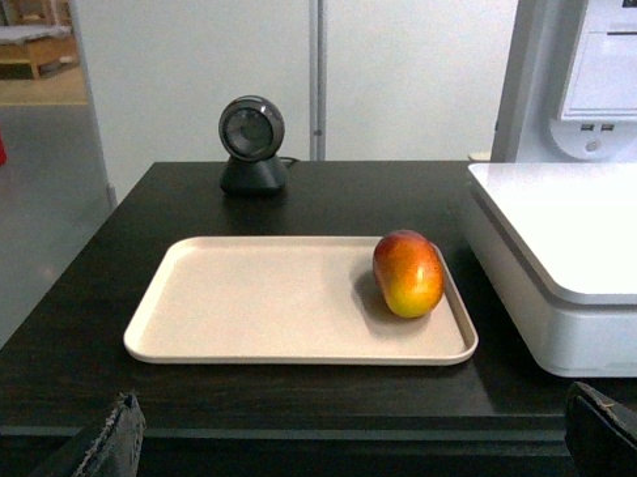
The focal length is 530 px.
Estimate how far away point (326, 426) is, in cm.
39.1
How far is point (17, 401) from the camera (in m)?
0.405
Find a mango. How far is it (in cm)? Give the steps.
Pixel: (407, 275)
Edge pixels: (379, 287), (440, 260)
Apparent size = sqrt((440 - 379)^2 + (287 - 260)^2) = 67 px
True size: about 6.1 cm
Depth = focal length * true size / apparent size = 530 * 6.1 / 67 = 48.3 cm
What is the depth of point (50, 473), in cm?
7.6
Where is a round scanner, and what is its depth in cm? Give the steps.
Pixel: (253, 144)
Edge pixels: (253, 95), (255, 193)
Apparent size = sqrt((255 - 253)^2 + (193 - 95)^2) = 98 px
True size: about 13.3 cm
Depth = focal length * true size / apparent size = 530 * 13.3 / 98 = 71.9 cm
